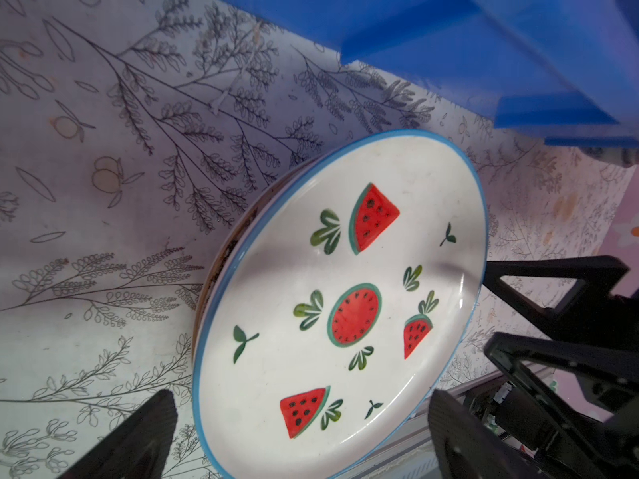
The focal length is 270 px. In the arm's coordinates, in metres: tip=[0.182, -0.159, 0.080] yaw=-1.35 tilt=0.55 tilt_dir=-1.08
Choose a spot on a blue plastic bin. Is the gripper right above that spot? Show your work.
Blue plastic bin: pixel (576, 72)
Going straight down, the gripper lands at: (257, 341)
Error right in the picture ≈ 0.096 m
Error up in the picture ≈ 0.103 m
Picture right, in the arm's axes = (cos(yaw), sin(yaw)) = (cos(-1.35), sin(-1.35)) = (0.219, -0.976)
Picture up, in the arm's axes = (-sin(yaw), cos(yaw)) = (0.976, 0.219)
Move = error right * picture right + error up * picture up = 0.096 * (0.219, -0.976) + 0.103 * (0.976, 0.219) = (0.122, -0.071) m
Target = tip + move = (0.182, -0.159) + (0.122, -0.071) = (0.304, -0.230) m
Distance to move = sqrt(0.122^2 + (-0.071)^2) = 0.141 m
Lined up (within 0.02 m)? 0.141 >= 0.02, so no
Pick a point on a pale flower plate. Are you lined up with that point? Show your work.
Pale flower plate: pixel (334, 318)
Going straight down, the gripper lands at: (257, 341)
Error right in the picture ≈ 0.046 m
Error up in the picture ≈ -0.004 m
Picture right, in the arm's axes = (cos(yaw), sin(yaw)) = (cos(-1.35), sin(-1.35)) = (0.219, -0.976)
Picture up, in the arm's axes = (-sin(yaw), cos(yaw)) = (0.976, 0.219)
Move = error right * picture right + error up * picture up = 0.046 * (0.219, -0.976) + (-0.004) * (0.976, 0.219) = (0.006, -0.046) m
Target = tip + move = (0.182, -0.159) + (0.006, -0.046) = (0.188, -0.205) m
Distance to move = sqrt(0.006^2 + (-0.046)^2) = 0.046 m
Lined up (within 0.02 m)? 0.046 >= 0.02, so no
